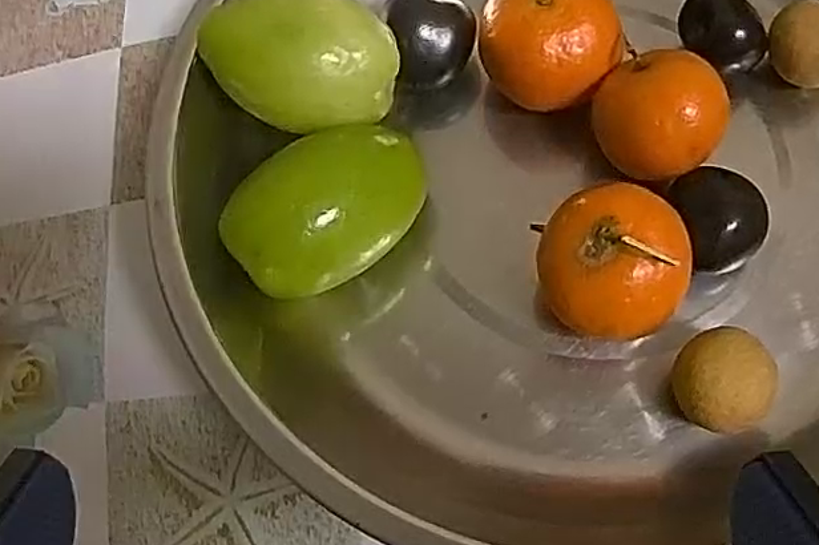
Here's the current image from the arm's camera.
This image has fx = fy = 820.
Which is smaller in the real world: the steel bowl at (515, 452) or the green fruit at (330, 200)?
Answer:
the green fruit
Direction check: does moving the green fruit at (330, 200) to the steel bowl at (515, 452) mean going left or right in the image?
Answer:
right
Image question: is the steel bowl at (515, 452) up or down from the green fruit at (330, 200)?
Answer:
down
